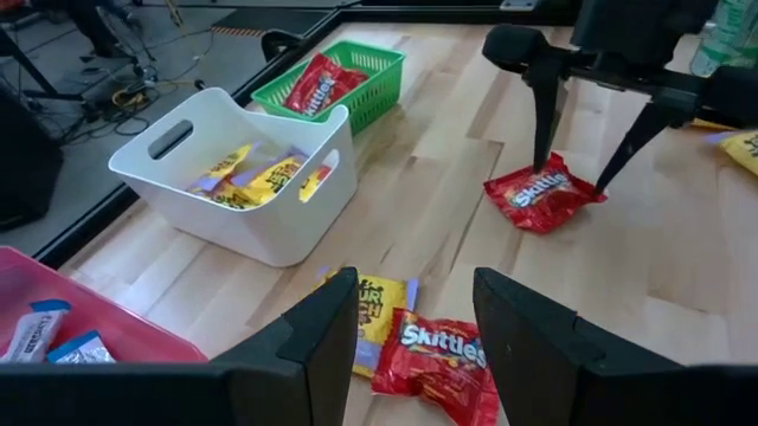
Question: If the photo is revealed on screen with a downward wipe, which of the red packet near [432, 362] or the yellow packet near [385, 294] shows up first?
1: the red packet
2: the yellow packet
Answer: 2

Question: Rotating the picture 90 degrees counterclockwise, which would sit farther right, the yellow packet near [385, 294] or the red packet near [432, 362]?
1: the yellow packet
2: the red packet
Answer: 2

